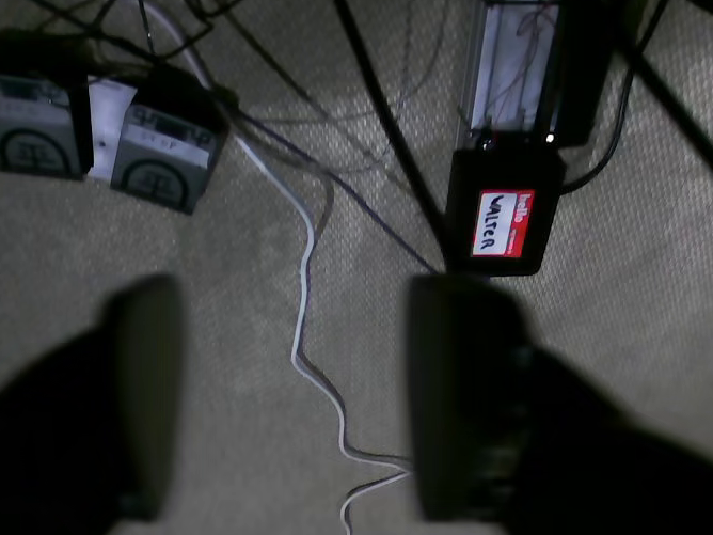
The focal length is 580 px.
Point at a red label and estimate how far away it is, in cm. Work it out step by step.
Position in the image: (503, 213)
Edges: (497, 257), (508, 189)
Size in the image = sqrt((508 - 497)^2 + (257 - 189)^2) = 69 px
Physical size: about 6.8 cm
Distance = focal length * physical size / size in the image = 580 * 6.8 / 69 = 57.2 cm
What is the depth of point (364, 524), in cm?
100.9
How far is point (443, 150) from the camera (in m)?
0.585
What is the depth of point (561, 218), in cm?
67.4
